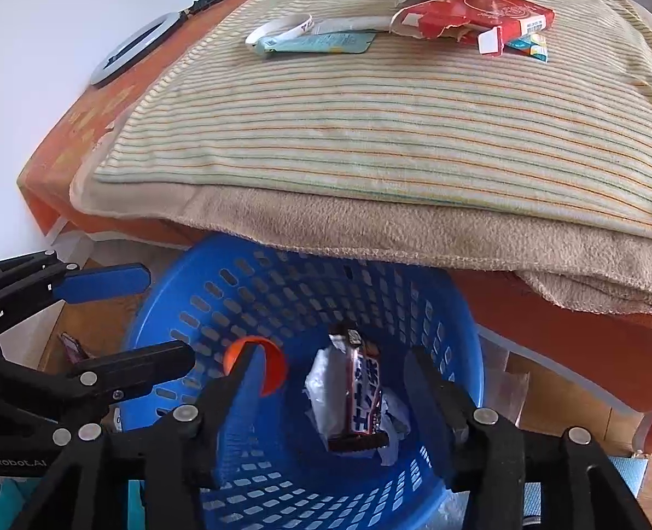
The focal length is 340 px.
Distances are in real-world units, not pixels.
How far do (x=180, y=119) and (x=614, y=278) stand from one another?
0.320 metres

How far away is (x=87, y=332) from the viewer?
0.618 meters

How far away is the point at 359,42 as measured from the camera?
0.746ft

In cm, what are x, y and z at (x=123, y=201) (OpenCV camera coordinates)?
(-16.4, -5.1, 23.4)

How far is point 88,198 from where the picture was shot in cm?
26.6

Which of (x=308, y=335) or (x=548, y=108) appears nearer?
(x=548, y=108)

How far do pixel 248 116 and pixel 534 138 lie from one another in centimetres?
18.9

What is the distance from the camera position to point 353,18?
234 mm

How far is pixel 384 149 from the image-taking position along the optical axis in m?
0.169

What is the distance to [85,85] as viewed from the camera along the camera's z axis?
0.595 meters

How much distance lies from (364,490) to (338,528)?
13.5 centimetres

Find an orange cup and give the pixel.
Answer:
(273,365)

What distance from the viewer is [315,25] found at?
0.903 feet

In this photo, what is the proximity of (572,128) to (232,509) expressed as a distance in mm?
342

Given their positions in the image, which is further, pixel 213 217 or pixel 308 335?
pixel 308 335

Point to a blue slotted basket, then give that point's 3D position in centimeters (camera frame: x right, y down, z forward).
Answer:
[230,296], at (-8.8, 2.9, 30.1)

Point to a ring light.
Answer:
[131,47]

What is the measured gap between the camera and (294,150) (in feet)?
0.618

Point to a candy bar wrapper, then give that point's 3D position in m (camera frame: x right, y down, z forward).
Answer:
(360,392), at (0.035, 0.131, 0.326)

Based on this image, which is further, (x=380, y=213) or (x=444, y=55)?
(x=444, y=55)

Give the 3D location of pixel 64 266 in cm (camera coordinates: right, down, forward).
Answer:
(-14.9, 0.1, 14.9)

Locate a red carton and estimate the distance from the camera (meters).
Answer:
(482, 18), 0.154 meters
